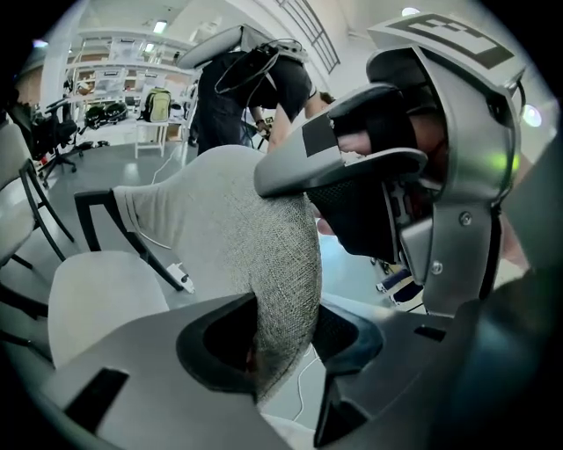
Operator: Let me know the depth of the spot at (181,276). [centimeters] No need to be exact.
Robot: 63
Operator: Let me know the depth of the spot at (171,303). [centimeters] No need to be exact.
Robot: 53
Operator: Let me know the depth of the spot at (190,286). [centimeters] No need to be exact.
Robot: 63
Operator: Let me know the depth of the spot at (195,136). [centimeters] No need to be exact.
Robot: 175
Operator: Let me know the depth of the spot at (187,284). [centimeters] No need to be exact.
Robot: 62
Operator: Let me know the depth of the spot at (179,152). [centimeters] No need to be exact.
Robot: 153
